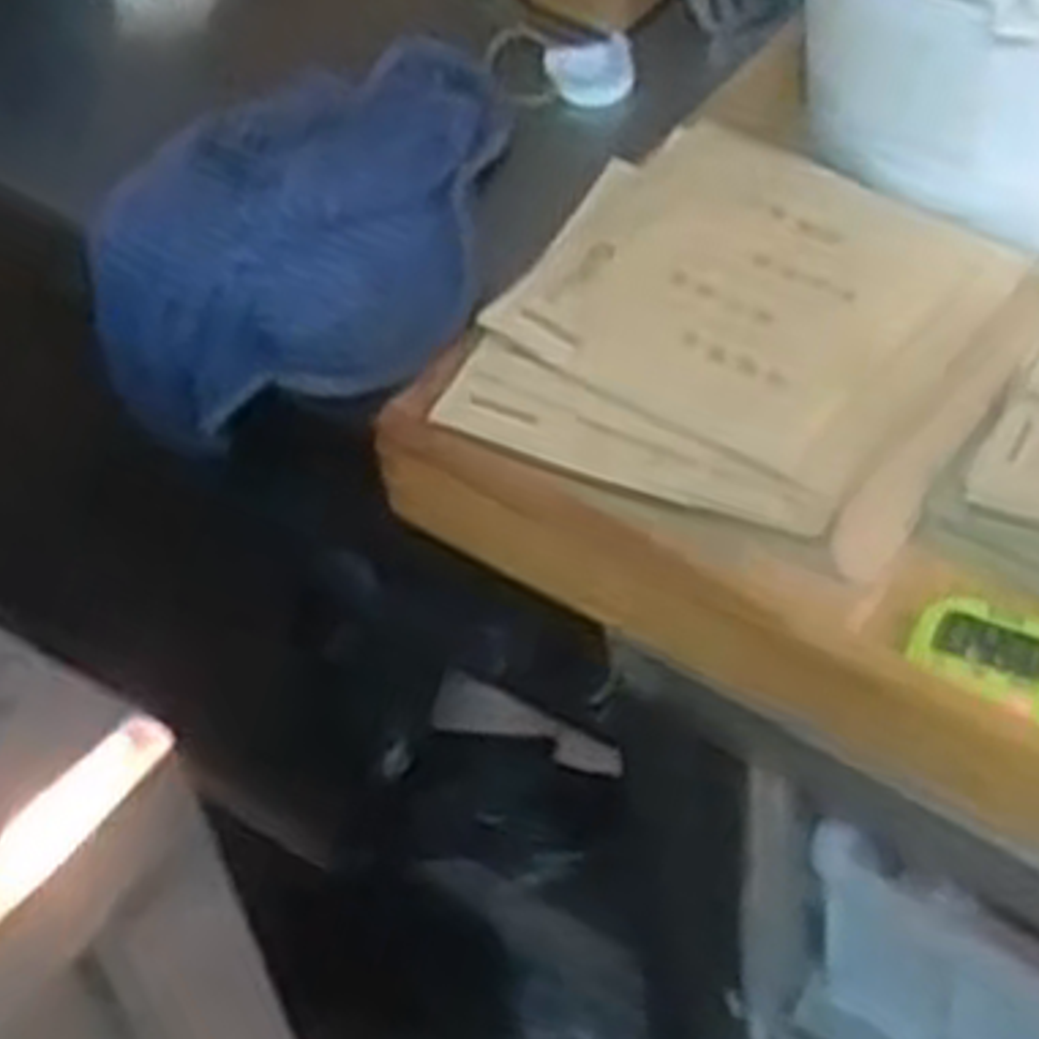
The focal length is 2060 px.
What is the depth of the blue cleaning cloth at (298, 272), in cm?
100.0
